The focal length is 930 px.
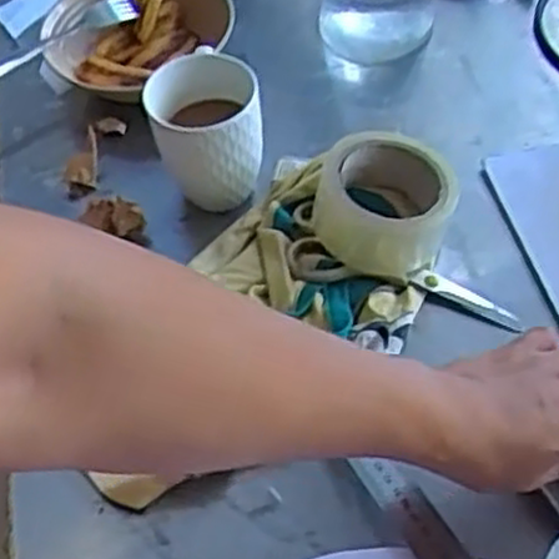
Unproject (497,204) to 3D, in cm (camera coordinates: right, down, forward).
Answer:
(17.7, -6.1, 75.0)

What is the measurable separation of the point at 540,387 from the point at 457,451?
7.4cm

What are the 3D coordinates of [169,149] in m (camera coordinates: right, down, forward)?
(-0.083, -0.098, 0.702)

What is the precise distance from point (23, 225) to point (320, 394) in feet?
0.497

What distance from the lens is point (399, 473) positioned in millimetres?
570

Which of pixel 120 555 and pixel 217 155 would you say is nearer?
pixel 120 555

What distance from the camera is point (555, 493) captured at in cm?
55.8

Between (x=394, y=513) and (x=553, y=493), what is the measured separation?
3.84 inches

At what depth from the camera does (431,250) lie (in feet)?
2.235

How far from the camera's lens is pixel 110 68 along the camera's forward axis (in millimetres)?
830

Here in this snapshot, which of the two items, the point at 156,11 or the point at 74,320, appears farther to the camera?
the point at 156,11

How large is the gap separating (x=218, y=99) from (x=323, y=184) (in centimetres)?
11.1

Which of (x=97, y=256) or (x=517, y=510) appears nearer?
(x=97, y=256)

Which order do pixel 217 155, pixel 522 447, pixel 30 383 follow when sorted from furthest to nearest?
pixel 217 155 > pixel 522 447 > pixel 30 383

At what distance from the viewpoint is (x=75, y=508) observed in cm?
60.2

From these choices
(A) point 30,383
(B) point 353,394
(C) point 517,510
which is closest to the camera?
(A) point 30,383

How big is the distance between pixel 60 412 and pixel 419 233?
378mm

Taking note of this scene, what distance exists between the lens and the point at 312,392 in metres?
0.394

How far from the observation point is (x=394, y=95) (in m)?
0.863

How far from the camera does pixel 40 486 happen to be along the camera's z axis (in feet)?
2.007

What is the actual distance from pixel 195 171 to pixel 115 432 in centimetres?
39.2

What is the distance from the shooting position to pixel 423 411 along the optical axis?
43.1 cm

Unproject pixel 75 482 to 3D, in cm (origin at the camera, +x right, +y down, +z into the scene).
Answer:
(-13.4, 13.3, 60.8)
